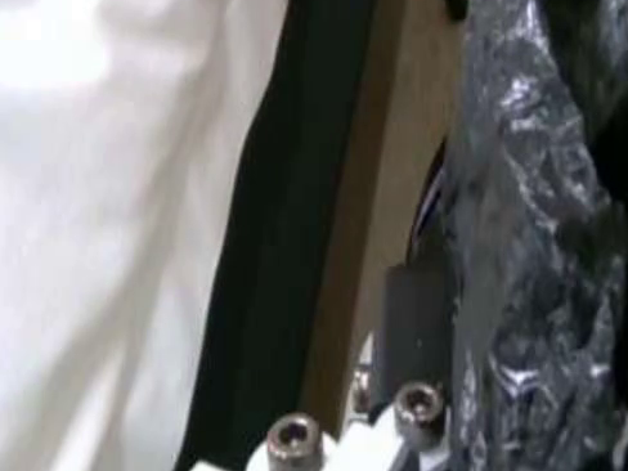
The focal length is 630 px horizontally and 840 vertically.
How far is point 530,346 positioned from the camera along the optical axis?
0.271 feet

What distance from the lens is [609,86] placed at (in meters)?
0.10

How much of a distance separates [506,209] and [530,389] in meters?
0.02

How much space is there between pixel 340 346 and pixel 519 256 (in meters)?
0.62

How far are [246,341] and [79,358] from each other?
0.14 metres

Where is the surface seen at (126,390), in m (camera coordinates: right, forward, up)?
(-0.076, 0.274, -0.048)

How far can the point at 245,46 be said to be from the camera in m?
0.35

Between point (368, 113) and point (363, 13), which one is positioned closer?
point (363, 13)

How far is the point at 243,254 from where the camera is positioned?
1.258 ft

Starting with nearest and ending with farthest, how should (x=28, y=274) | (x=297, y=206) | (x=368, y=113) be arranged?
(x=28, y=274), (x=297, y=206), (x=368, y=113)

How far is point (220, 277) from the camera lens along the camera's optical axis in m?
0.36

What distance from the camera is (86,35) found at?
10.47 inches

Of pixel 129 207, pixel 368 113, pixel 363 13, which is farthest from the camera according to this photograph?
pixel 368 113

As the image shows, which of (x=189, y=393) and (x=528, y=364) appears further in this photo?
(x=189, y=393)

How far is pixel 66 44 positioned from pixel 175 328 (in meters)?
0.10

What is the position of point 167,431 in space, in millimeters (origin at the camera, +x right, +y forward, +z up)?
(-64, 291, -66)

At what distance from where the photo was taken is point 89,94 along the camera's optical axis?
26.4 centimetres

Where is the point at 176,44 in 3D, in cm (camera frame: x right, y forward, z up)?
(-6.1, 30.0, 6.5)

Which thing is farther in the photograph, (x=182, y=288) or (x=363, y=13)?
(x=363, y=13)

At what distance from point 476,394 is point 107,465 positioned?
0.688ft

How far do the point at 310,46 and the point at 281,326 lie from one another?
16.0cm

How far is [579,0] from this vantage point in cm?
10.1

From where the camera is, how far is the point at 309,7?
472mm
